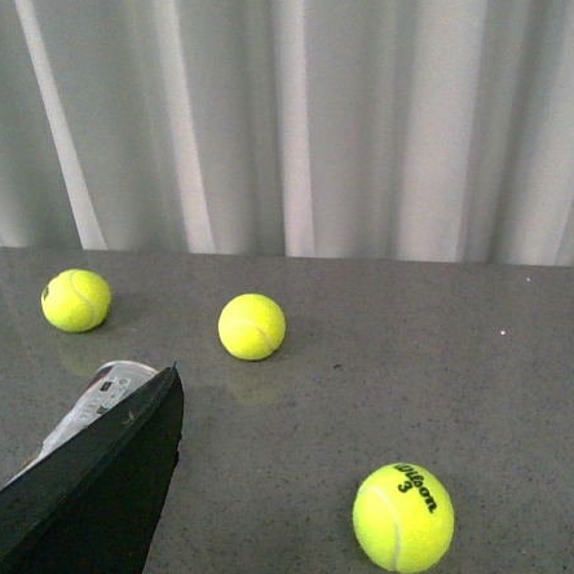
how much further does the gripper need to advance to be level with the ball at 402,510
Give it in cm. 12.6 cm
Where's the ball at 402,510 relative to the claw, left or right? Right
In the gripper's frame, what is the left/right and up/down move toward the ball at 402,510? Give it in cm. 2.6 cm right and 22.0 cm down
